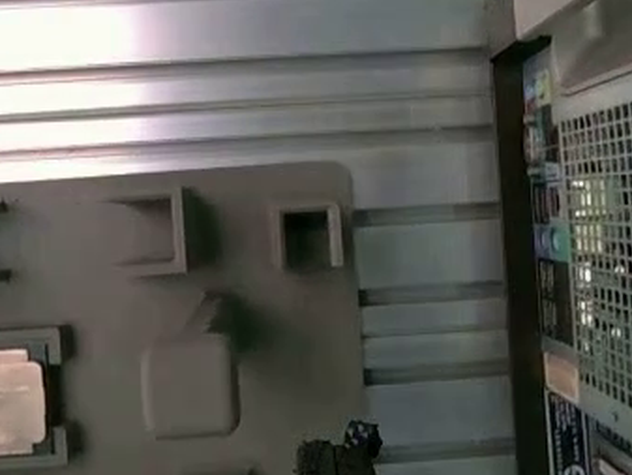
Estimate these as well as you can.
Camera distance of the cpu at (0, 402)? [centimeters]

34.8cm.

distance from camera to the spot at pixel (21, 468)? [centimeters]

36.5cm.

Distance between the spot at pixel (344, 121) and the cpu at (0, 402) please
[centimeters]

21.3cm.

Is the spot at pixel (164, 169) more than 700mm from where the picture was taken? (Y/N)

N.

